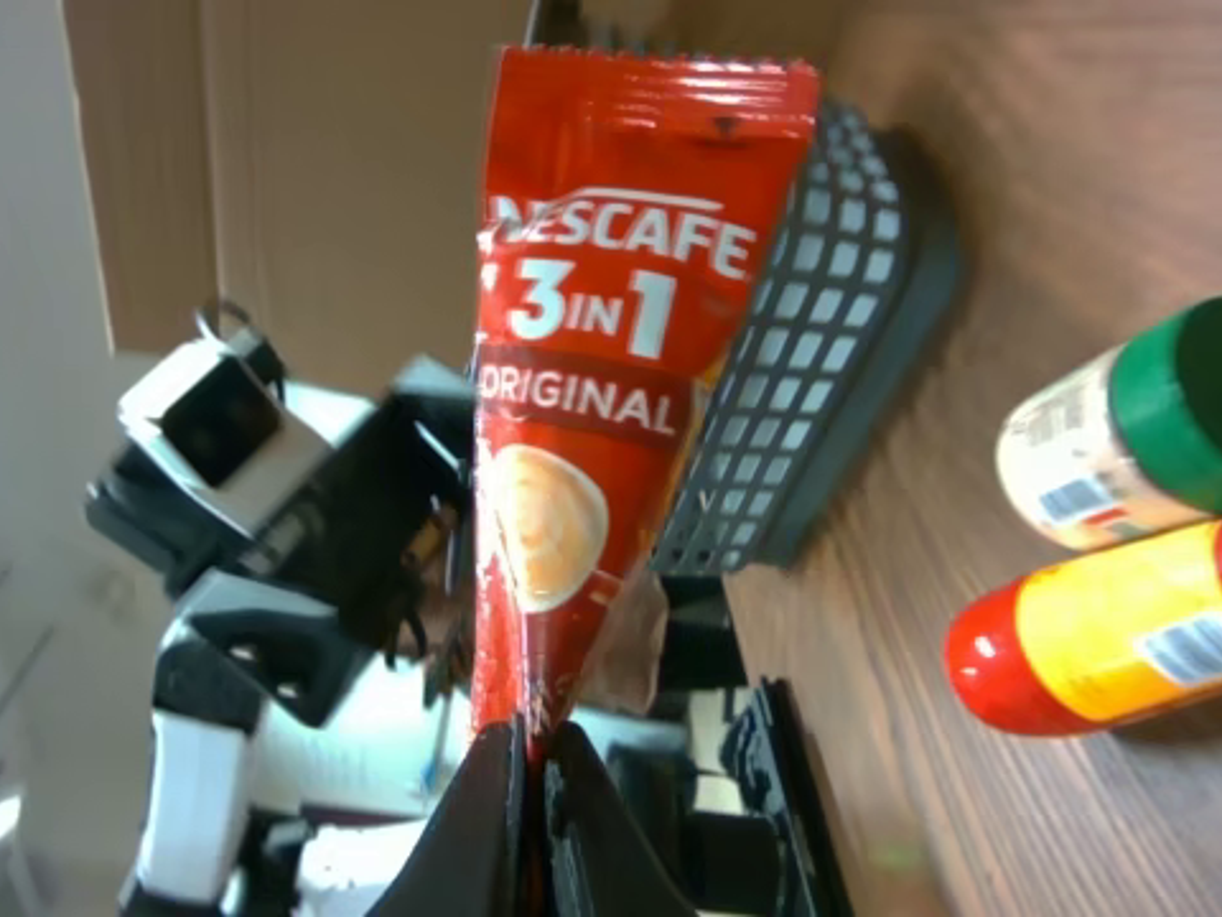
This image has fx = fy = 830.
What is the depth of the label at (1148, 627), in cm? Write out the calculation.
Physical size ≈ 5.1 cm
Opposite edges: (1125, 545), (1170, 701)
Apparent size = √((1170 − 1125)² + (701 − 545)²) = 162 px
Depth = focal length × physical size / apparent size = 830 × 5.1 / 162 = 26.1 cm
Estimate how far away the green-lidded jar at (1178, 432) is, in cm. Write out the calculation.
Physical size ≈ 6.2 cm
Opposite edges: (1153, 326), (1200, 519)
Apparent size = √((1200 − 1153)² + (519 − 326)²) = 199 px
Depth = focal length × physical size / apparent size = 830 × 6.2 / 199 = 25.9 cm
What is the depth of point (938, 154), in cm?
53.9
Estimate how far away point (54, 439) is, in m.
2.75
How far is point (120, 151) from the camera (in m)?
0.89
